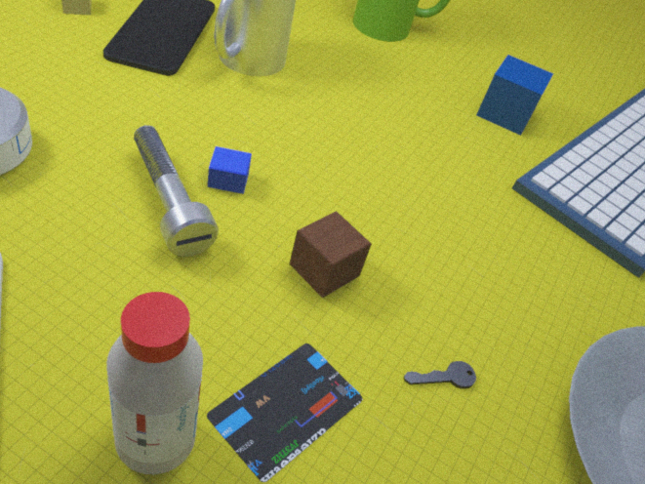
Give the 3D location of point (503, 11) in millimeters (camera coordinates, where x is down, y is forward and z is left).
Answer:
(-305, 840, -238)

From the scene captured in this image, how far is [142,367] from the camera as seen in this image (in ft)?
0.92

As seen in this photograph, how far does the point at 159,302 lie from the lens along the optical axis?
0.28 m

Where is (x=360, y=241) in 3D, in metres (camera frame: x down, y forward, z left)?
(0.000, 0.446, -0.027)

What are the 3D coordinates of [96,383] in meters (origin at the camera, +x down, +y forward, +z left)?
(0.085, 0.376, 0.136)

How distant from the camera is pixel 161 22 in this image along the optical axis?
64.7 centimetres

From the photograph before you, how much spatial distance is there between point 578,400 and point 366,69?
407 millimetres

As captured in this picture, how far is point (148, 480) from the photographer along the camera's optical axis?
1.131ft

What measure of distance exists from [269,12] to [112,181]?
0.718 feet

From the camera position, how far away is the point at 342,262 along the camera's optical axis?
0.43 m

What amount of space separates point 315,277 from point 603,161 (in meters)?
0.34

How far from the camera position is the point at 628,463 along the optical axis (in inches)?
16.02

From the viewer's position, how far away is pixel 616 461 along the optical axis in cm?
40.2

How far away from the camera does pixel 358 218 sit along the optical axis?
0.52 metres

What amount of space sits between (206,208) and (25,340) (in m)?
0.14

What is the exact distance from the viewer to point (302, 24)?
0.72m

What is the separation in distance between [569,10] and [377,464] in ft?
2.45
